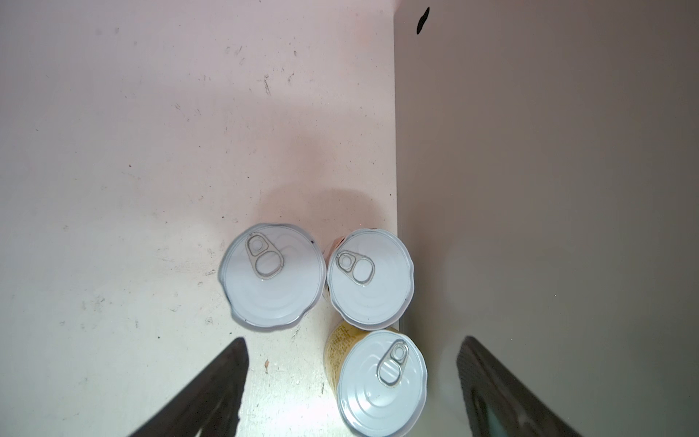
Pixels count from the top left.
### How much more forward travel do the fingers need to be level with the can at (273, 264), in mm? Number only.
85

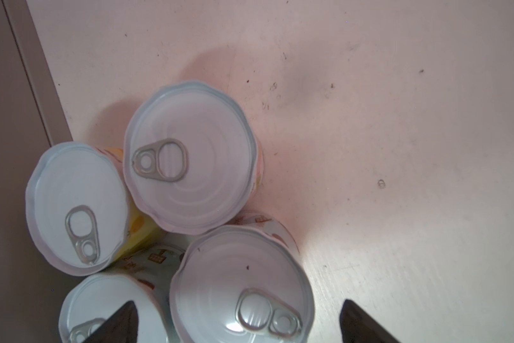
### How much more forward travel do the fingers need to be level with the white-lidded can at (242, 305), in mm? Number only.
11

